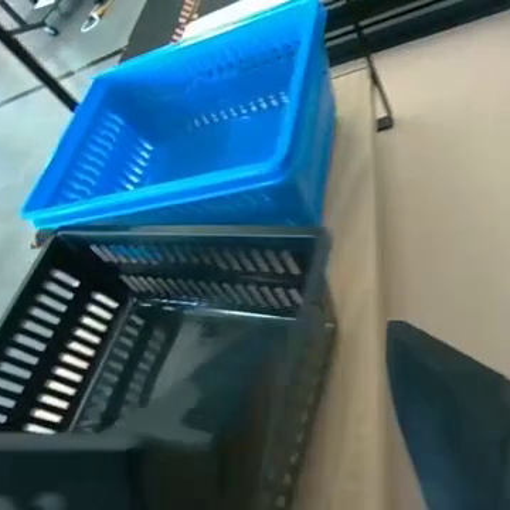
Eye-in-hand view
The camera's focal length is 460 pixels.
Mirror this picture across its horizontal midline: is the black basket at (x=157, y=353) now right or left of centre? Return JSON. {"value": "left"}
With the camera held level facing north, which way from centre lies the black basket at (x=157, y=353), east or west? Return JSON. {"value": "west"}
